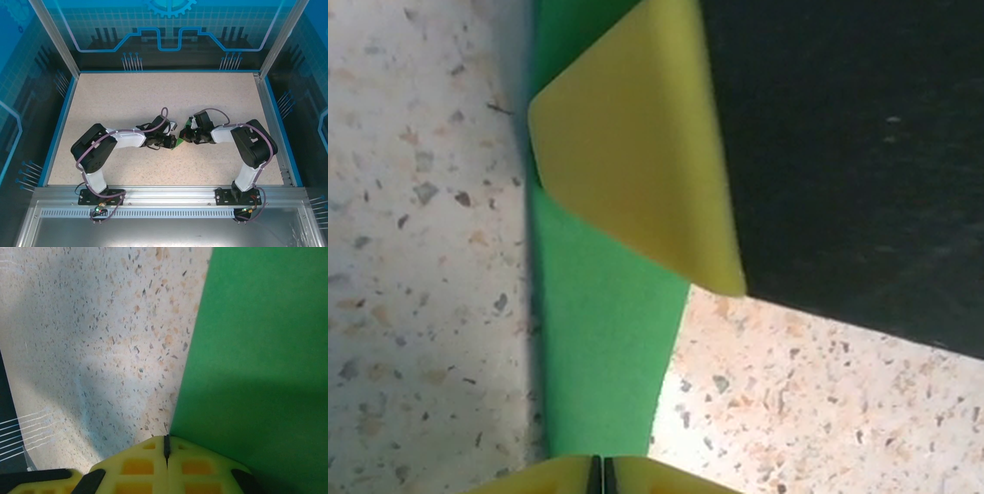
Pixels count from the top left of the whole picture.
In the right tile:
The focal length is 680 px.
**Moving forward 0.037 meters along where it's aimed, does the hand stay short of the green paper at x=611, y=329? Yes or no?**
No.

